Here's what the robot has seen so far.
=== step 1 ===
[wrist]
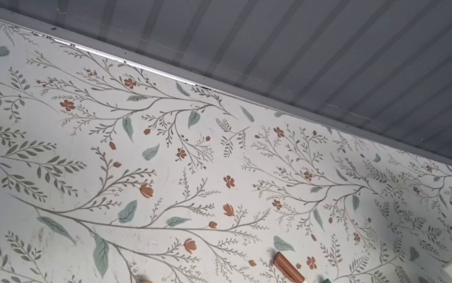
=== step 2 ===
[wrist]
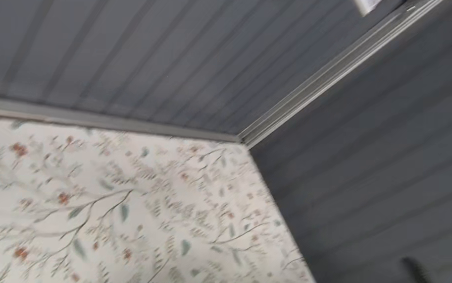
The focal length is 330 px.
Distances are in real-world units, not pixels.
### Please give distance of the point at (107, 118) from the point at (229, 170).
12.5 inches

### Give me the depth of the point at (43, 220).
13.6 inches

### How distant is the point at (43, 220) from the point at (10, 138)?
4.2 inches

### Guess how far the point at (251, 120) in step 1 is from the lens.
20.7 inches

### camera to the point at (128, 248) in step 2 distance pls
16.5 inches

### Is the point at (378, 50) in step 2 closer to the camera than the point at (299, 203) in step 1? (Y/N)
N

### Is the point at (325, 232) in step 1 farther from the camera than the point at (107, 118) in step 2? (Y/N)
N

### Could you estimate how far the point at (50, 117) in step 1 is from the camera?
13.6 inches

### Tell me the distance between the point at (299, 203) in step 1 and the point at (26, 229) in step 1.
13.8 inches

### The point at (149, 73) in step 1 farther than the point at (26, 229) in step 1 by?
7.8 inches

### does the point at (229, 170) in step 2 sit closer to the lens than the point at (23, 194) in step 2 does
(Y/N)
N

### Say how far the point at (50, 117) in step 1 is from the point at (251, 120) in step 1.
11.3 inches

